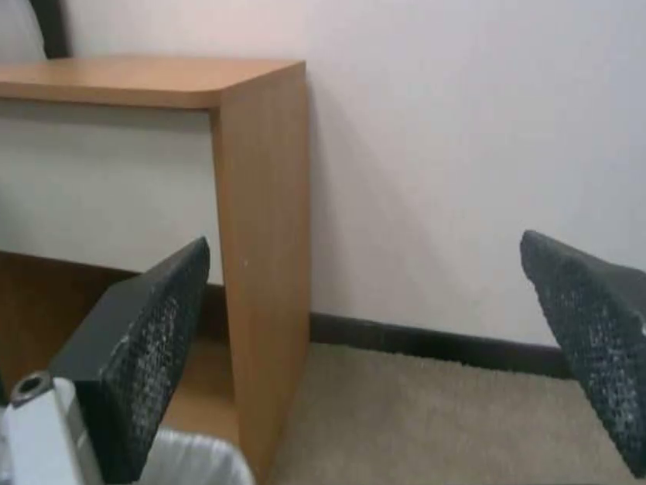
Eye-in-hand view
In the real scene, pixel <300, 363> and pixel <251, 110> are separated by 16.8 inches, point to point.
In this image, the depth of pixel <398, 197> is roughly 27.9 inches.
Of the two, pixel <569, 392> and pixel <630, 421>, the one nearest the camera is pixel <630, 421>.
